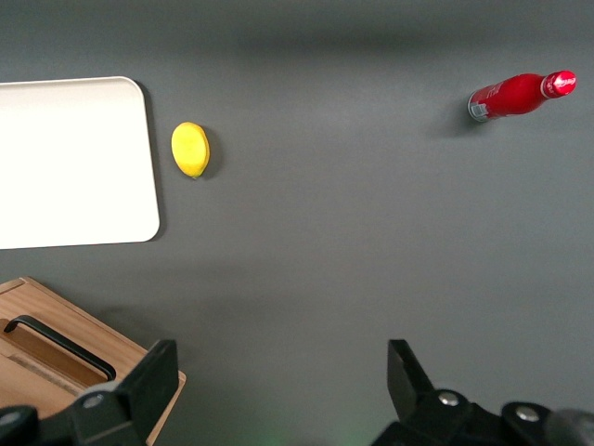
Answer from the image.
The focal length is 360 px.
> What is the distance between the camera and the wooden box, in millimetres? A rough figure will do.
482 millimeters.
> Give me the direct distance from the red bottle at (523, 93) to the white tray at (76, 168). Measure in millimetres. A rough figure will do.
676 millimeters.
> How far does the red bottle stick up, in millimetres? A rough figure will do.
185 millimeters.
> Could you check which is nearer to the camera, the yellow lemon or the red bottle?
The red bottle.
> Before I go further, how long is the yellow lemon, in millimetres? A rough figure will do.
81 millimeters.
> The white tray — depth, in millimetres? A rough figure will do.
591 millimeters.
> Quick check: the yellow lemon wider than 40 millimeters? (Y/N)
Y.
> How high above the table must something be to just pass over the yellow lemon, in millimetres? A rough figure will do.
41 millimeters.
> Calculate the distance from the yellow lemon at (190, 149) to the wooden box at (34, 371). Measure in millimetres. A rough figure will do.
376 millimeters.
